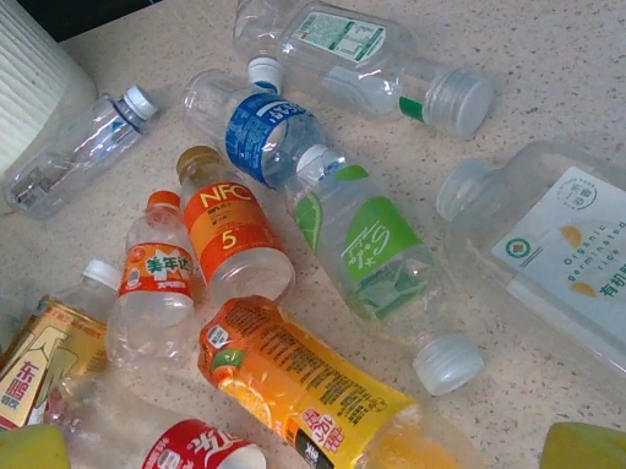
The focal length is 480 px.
**Question:** If this photo were mirrored horizontally, on which side of the gripper would the orange-label bottle seen at 227,223 appear, left or right?
**Answer:** Right.

**Question:** With focus locked on the orange juice bottle seen at 393,461, does the orange-label bottle seen at 227,223 sit behind the focus or in front of the focus?
**Answer:** Behind the focus.

**Question:** If the image were wrongly displayed as its mirror image, which way would one look from the orange-label bottle seen at 227,223 to find the orange juice bottle seen at 393,461, left or right?
**Answer:** Left.

